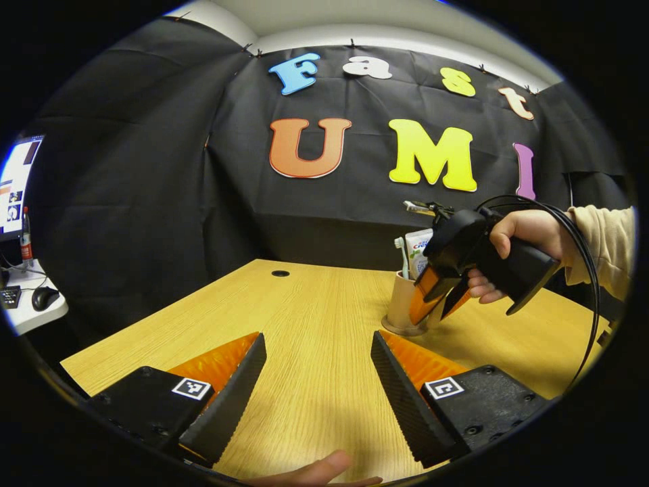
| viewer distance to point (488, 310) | 37 centimetres |
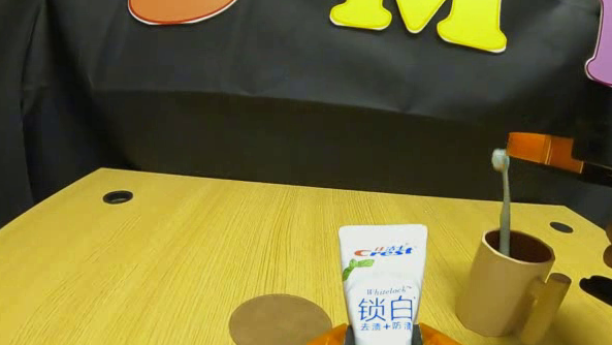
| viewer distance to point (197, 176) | 62 centimetres |
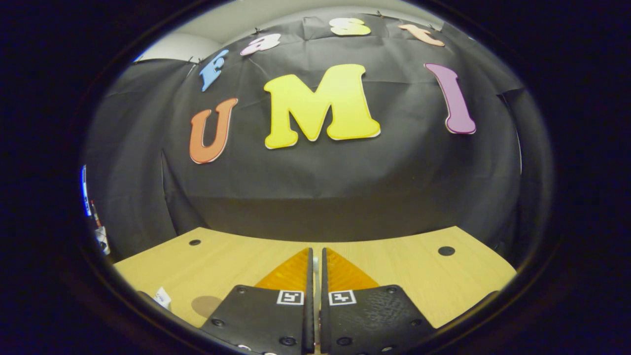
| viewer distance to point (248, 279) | 28 centimetres |
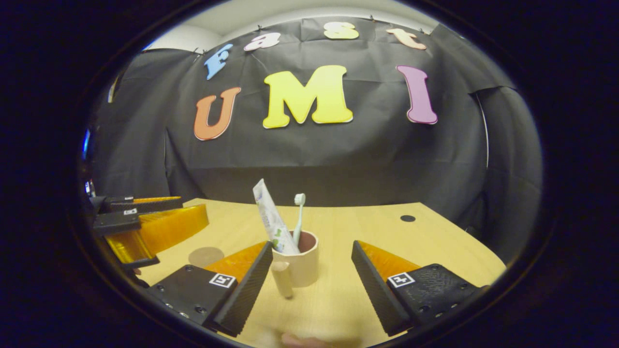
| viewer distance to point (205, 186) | 64 centimetres |
